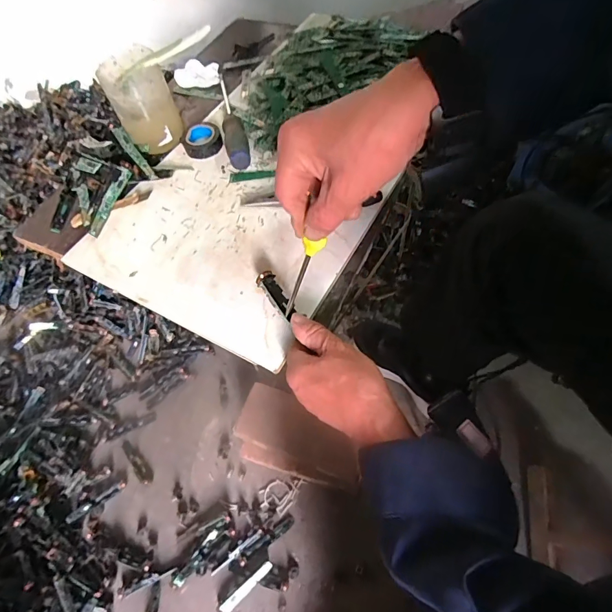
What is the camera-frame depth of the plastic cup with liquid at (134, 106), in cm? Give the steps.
Opposite edges: (117, 52), (169, 151)
Physical size across the line of sight ≈ 14.4 cm
Apparent size = √((169 − 117)² + (151 − 52)²) = 112 px
Focal length ≈ 400 px
Depth = focal length × physical size ÷ apparent size = 400 × 14.4 ÷ 112 = 51.4 cm
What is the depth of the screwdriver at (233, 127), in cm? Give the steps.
Opposite edges: (219, 72), (244, 170)
Physical size across the line of sight ≈ 14.2 cm
Apparent size = √((244 − 219)² + (170 − 72)²) = 101 px
Depth = focal length × physical size ÷ apparent size = 400 × 14.2 ÷ 101 = 56.2 cm
